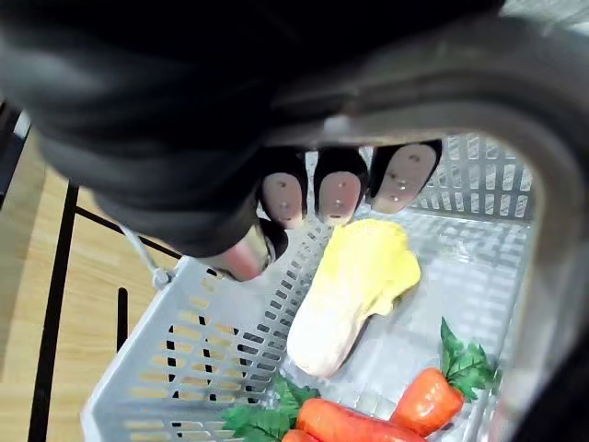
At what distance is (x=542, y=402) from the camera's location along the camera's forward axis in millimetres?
88

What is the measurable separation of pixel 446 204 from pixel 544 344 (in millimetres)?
222

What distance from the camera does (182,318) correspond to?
22.8 cm

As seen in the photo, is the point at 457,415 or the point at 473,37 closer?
the point at 473,37

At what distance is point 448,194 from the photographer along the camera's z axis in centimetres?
26.8

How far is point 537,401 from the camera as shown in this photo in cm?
9.1

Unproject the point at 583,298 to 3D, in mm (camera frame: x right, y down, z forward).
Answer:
(69, 16, 64)

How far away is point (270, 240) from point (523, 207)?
0.276 metres

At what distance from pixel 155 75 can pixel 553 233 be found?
0.089 metres

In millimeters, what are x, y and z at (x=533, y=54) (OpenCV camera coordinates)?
(43, -31, 47)

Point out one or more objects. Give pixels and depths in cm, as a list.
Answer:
- pale napa cabbage [354, 286]: 27.6 cm
- basket [213, 350]: 24.9 cm

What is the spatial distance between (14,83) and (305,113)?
53 mm

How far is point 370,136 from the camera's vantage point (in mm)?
67

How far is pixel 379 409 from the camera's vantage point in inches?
9.98

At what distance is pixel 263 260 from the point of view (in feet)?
0.341

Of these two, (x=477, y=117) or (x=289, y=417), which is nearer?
(x=477, y=117)

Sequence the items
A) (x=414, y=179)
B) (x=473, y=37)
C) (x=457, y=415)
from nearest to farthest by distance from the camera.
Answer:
(x=473, y=37) < (x=414, y=179) < (x=457, y=415)

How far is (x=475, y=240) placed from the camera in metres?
0.265
